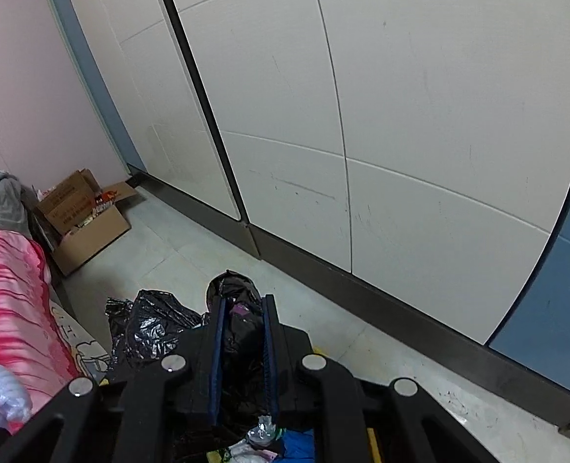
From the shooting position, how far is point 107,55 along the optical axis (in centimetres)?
85.3

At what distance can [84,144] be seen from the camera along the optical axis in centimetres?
137.8

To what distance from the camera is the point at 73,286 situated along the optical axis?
3.750 feet

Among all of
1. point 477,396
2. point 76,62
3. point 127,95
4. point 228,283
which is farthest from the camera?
point 76,62

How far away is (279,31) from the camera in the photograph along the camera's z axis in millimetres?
409

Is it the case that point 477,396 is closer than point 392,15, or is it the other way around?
point 392,15

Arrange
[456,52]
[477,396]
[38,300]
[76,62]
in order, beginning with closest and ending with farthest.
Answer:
[456,52] → [38,300] → [477,396] → [76,62]

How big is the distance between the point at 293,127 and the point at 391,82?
0.746 feet

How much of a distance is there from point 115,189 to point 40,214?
46.7 centimetres

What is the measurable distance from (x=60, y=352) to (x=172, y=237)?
35.84 inches

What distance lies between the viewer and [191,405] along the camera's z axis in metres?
0.065

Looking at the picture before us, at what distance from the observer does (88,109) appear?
1319mm

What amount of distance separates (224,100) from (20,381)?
66.0 centimetres

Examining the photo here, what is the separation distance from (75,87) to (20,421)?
5.447 ft

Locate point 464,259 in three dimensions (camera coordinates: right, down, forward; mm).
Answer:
(305, 47, 443)

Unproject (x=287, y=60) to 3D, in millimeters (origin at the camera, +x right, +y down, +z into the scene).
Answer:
(12, -281, 442)

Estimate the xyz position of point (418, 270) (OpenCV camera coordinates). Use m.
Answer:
(0.261, 0.074, 0.542)

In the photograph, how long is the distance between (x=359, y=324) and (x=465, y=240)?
1.601 ft

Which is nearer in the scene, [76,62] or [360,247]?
[360,247]

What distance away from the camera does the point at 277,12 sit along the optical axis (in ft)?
1.248

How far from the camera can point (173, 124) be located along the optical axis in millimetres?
859

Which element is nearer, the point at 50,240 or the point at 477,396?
the point at 477,396

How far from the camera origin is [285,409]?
0.067 meters
